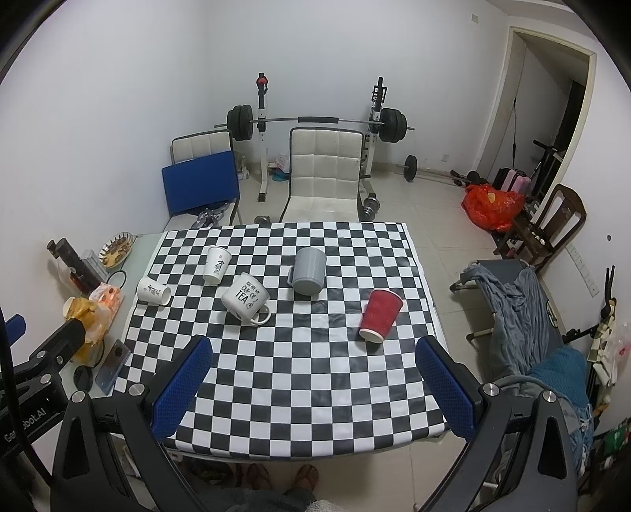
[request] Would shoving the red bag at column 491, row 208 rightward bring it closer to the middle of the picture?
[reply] no
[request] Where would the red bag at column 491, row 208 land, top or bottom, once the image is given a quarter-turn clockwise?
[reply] bottom
